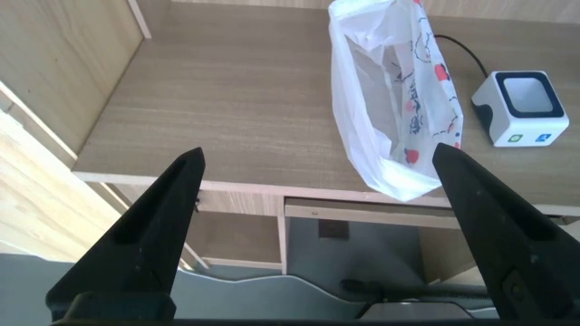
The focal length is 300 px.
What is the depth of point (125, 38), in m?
0.552
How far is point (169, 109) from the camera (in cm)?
50.6
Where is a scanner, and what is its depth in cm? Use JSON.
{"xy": [521, 104], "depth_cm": 45.5}
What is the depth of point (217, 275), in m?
1.032
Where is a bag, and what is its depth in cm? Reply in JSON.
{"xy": [398, 100], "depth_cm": 52.4}
